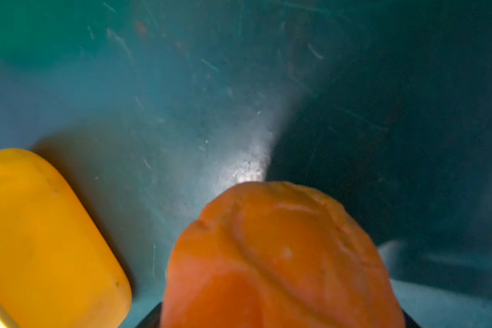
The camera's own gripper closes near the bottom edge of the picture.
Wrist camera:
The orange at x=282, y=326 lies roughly 3cm from the fingertips.
